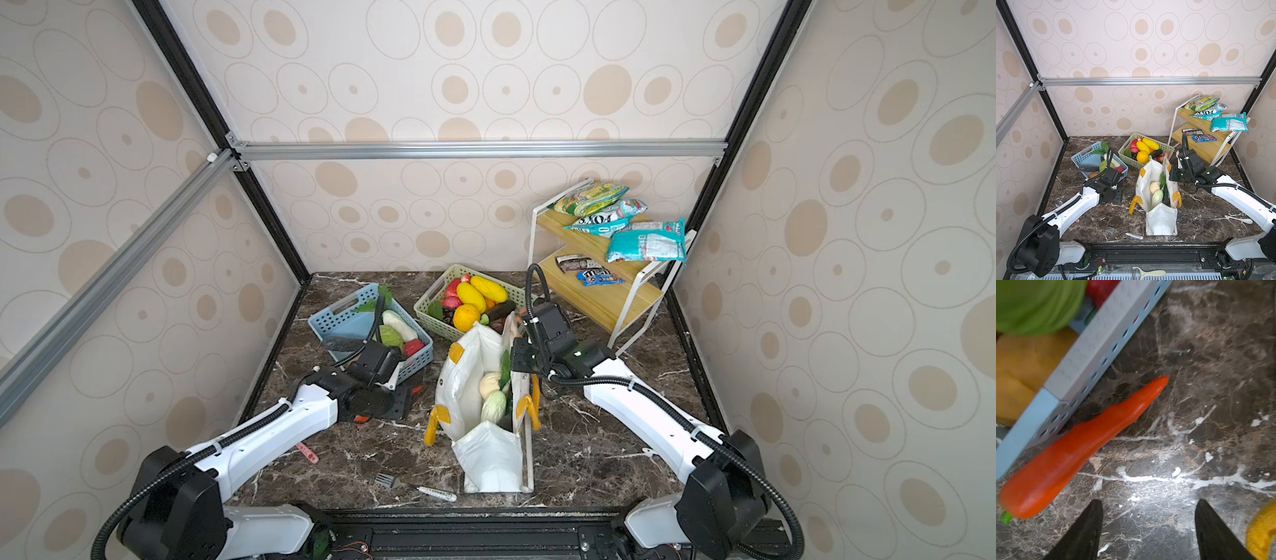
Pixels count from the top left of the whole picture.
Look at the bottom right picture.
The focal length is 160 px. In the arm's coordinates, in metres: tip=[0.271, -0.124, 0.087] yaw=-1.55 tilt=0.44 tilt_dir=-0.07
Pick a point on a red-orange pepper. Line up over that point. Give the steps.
Red-orange pepper: pixel (1081, 447)
Going straight down, the gripper lands at: (1143, 468)
Gap right in the picture ~ -0.049 m
Gap up in the picture ~ 0.031 m
Picture right, in the arm's axes = (cos(yaw), sin(yaw)) = (cos(-1.55), sin(-1.55)) = (0.021, -1.000)
Picture up, in the arm's axes = (-sin(yaw), cos(yaw)) = (1.000, 0.021)
Move = gap right * picture right + gap up * picture up = -0.049 * (0.021, -1.000) + 0.031 * (1.000, 0.021) = (0.030, 0.050) m
Goal = tip + move = (0.271, -0.124) + (0.030, 0.050) = (0.301, -0.074) m
Length of the move = sqrt(0.030**2 + 0.050**2) = 0.058 m
Lined up to begin with (within 0.02 m)? 0.058 >= 0.02, so no
